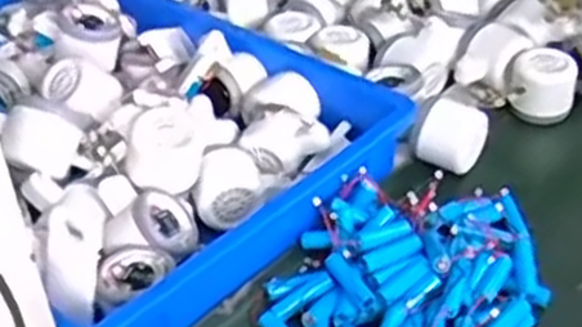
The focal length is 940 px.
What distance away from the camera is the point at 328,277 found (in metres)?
0.714

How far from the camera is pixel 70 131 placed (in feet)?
2.550

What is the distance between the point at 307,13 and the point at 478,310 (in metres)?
0.444

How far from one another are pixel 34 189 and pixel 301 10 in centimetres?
39.4

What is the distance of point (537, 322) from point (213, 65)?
378mm

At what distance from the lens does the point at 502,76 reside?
92.3 centimetres

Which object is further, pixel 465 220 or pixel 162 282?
pixel 465 220

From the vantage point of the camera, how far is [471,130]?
84.1 centimetres

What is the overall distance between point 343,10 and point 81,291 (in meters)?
0.489

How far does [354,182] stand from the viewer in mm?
771

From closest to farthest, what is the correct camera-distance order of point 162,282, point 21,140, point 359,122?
point 162,282
point 21,140
point 359,122

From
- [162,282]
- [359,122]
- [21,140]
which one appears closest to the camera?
[162,282]

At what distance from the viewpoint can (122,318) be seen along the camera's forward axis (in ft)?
2.108

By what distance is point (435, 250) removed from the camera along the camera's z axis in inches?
28.37

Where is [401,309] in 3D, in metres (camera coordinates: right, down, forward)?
(0.080, 0.107, 0.681)

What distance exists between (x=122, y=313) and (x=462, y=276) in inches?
9.88

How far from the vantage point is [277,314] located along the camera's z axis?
70.4 centimetres

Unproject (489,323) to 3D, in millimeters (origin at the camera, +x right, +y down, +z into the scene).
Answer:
(143, 115, 671)

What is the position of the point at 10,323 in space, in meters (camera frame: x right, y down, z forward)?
(-0.166, 0.095, 0.553)

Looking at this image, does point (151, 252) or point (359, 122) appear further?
point (359, 122)

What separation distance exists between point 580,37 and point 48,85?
515mm

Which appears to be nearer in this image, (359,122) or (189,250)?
(189,250)

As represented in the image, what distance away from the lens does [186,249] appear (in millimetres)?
731
